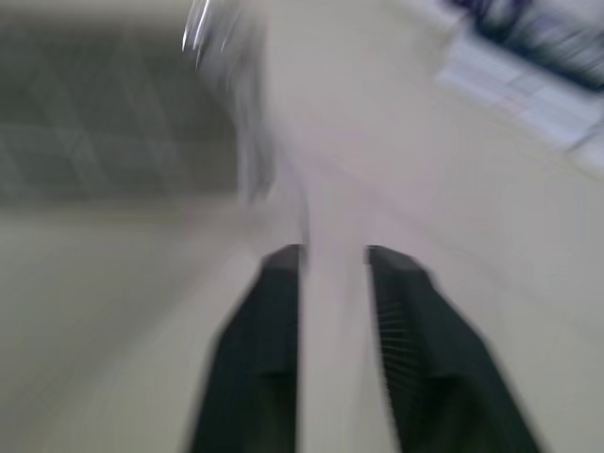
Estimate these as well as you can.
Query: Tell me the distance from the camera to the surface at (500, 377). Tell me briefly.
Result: Close to 0.065 m.
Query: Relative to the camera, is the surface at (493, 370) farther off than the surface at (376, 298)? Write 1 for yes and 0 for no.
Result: 0
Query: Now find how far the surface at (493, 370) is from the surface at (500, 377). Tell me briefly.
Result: Roughly 0.002 m in a straight line.
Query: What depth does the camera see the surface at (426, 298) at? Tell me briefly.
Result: The camera is 0.071 m from the surface at (426, 298).
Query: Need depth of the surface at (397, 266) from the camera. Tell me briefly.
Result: Somewhere near 0.081 m.
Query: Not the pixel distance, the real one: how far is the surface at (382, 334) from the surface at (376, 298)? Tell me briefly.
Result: Close to 0.010 m.
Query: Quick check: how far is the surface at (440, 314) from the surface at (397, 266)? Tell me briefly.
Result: Looks like 0.016 m.
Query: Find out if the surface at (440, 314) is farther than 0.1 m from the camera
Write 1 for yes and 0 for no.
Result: 0
